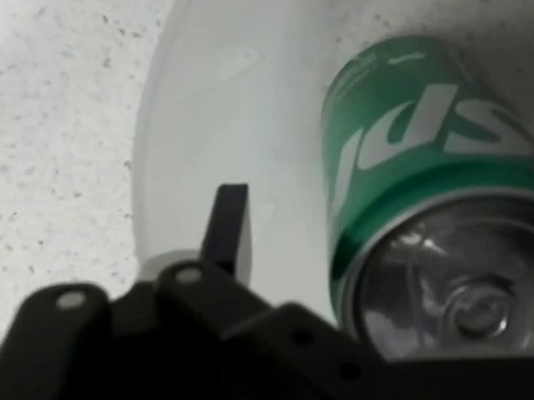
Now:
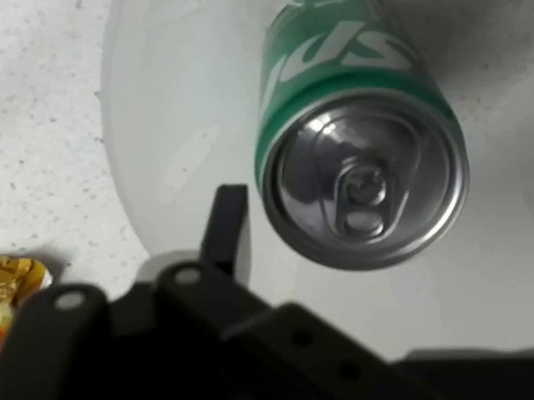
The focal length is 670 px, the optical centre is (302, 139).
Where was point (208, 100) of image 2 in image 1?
[256, 169]
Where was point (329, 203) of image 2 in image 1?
[430, 334]
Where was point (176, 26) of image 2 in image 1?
[219, 85]
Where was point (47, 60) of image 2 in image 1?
[71, 127]
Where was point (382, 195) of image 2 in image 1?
[503, 324]
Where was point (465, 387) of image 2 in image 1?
on the gripper
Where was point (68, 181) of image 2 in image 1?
[94, 264]
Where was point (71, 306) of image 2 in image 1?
on the gripper
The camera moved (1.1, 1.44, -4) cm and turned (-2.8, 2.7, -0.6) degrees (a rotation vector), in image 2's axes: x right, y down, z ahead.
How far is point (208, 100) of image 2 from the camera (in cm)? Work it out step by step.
In image 1: (256, 169)
Lens distortion: small
Without the rotation = (256, 169) rotated by (2.8, -2.7, 0.6) degrees = (224, 136)
Disparity in y = 136 - 100 = 36 px
Pixels from centre = 136 - 139 = -3 px
Depth = (focal length * move down - pixels from centre * move ahead) / disparity = (670 * 1.44 - (-3) * (-4)) / 36 = (964.8 - 12) / 36 = 952.8 / 36 = 26.5 cm
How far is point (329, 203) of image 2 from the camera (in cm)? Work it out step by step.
In image 1: (430, 334)
Lens distortion: small
Without the rotation = (430, 334) rotated by (2.8, -2.7, 0.6) degrees = (394, 299)
Disparity in y = 299 - 203 = 96 px
Pixels from centre = 299 - 139 = 160 px
Depth = (focal length * move down - pixels from centre * move ahead) / disparity = (670 * 1.44 - 160 * (-4)) / 96 = (964.8 - (-640)) / 96 = 1604.8 / 96 = 16.7 cm
